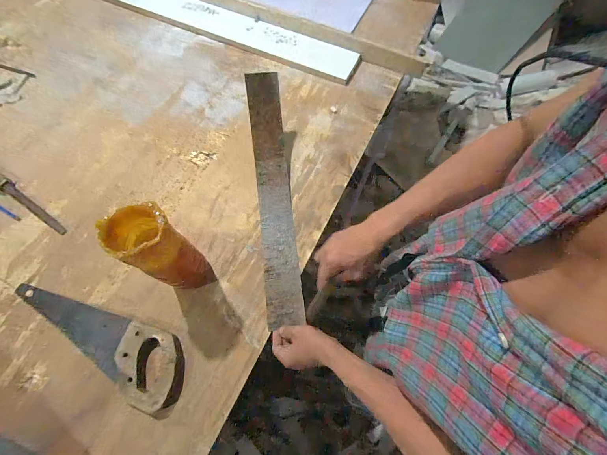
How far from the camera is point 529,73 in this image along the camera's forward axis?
1.897 meters

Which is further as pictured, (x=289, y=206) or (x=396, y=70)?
(x=396, y=70)

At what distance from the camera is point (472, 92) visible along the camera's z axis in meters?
1.858

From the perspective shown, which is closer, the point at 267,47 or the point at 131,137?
the point at 131,137

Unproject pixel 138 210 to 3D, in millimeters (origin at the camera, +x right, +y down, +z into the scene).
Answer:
(-249, -25, 422)

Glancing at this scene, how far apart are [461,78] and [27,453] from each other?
2541 mm

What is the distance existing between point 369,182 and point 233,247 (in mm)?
1154

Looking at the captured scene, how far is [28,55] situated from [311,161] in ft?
3.152

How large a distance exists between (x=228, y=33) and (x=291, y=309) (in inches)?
35.99

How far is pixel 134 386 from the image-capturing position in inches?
19.39

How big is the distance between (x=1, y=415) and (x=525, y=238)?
80.9cm

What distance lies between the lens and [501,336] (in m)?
0.211

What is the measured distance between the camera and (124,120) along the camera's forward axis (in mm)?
794

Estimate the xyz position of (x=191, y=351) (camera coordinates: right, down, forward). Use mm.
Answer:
(-213, 236, 531)

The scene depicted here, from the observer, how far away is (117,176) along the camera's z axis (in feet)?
2.304

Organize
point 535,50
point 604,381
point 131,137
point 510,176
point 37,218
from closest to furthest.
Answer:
point 604,381
point 510,176
point 37,218
point 131,137
point 535,50

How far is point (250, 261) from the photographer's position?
609 millimetres

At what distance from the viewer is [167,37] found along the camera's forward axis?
0.912 meters

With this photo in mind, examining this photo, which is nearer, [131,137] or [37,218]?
[37,218]

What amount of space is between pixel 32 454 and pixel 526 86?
9.170 feet

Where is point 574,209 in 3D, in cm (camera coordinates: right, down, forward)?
(18.3, -1.2, 18.9)

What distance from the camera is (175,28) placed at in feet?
3.010

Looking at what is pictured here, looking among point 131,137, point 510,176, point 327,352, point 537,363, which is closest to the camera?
point 537,363
